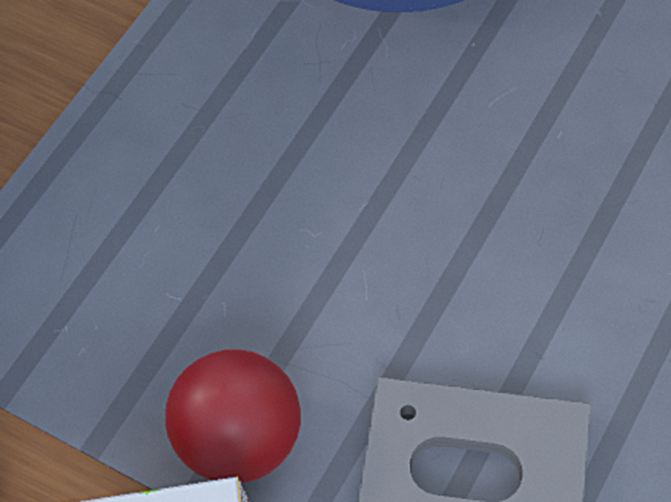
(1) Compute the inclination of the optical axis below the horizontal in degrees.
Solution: 61
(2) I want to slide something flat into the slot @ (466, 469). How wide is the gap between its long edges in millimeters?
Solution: 20
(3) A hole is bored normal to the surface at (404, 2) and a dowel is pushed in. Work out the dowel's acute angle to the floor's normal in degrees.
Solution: 82
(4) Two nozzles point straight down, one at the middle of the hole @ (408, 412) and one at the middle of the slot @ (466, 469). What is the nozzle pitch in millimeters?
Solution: 27
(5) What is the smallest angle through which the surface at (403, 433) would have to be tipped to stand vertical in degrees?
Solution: 90
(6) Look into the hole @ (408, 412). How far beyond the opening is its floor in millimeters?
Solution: 9
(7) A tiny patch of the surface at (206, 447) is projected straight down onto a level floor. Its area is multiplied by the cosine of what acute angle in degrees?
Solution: 50
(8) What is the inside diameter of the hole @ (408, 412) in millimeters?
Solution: 5
